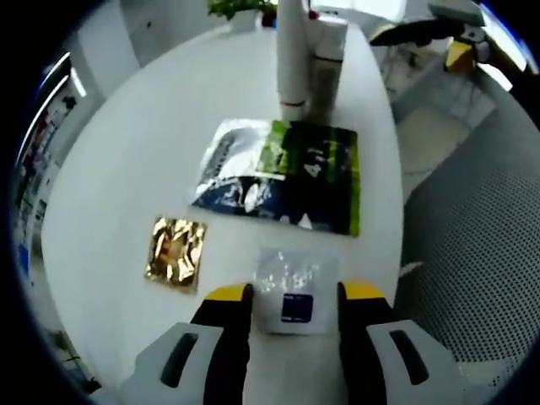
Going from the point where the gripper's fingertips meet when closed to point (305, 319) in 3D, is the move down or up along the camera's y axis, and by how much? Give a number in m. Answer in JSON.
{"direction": "down", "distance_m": 0.031}

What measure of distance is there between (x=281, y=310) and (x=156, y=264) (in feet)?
0.397

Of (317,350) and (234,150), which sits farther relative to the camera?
(234,150)

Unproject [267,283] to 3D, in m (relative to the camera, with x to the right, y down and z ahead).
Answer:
(-0.015, 0.056, 0.124)

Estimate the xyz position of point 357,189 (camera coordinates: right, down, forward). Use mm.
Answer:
(63, -17, 154)

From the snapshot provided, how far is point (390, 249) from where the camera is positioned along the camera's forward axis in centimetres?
13.3

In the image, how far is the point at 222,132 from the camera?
0.186 metres

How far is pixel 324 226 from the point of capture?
0.463 feet

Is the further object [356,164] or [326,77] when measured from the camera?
[356,164]

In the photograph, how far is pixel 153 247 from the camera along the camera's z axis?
0.135 meters

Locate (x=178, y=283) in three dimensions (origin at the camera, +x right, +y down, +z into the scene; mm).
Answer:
(-94, 65, 124)

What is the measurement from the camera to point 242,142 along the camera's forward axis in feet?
0.581

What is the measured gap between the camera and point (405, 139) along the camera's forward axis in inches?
45.18

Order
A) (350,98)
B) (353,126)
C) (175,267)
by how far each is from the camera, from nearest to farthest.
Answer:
(175,267)
(353,126)
(350,98)

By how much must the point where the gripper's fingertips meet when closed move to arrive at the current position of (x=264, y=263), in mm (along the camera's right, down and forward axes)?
(-15, -9, 6)

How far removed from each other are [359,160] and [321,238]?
0.296 ft

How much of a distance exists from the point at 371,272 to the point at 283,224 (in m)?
0.083

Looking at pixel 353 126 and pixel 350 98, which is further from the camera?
pixel 350 98

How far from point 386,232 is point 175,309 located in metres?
0.197

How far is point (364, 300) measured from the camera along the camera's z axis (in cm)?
7.3

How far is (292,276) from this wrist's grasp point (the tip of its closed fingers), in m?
0.006

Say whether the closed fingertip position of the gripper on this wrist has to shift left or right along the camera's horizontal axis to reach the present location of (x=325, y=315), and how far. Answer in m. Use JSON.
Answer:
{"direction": "right", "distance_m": 0.031}

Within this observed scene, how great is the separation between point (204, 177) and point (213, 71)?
298 mm

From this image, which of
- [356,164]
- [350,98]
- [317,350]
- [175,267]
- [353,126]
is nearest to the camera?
[317,350]

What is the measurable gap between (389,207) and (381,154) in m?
0.064

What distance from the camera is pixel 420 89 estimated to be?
0.170 metres

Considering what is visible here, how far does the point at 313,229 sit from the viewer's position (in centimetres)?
14.0
